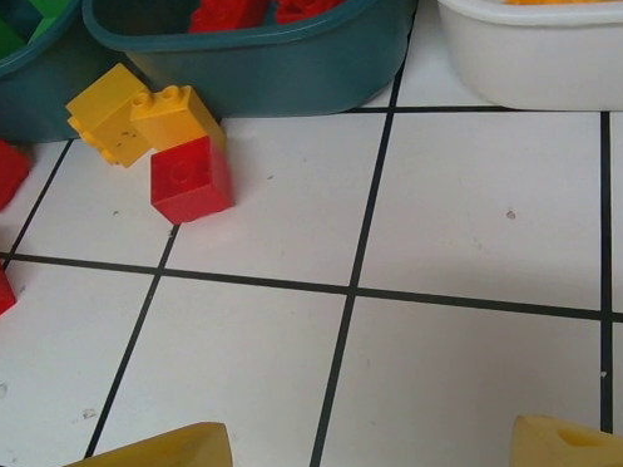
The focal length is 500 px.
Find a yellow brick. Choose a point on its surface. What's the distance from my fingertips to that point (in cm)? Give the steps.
Where the fingertips would meet: at (367, 446), depth ≈ 9.3 cm
Yellow brick: at (172, 117), depth ≈ 23.7 cm
Ahead = object depth − fingertip depth = 23.7 − 9.3 = 14.4 cm
Right of the fingertips ≈ -9.1 cm
Down from the fingertips ≈ -10.5 cm
Total distance = √(ahead² + right² + down²) = √(14.4² + (-9.1)² + (-10.5)²) = 20.0 cm
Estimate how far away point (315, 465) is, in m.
0.184
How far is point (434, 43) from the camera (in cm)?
26.4
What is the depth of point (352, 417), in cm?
18.9
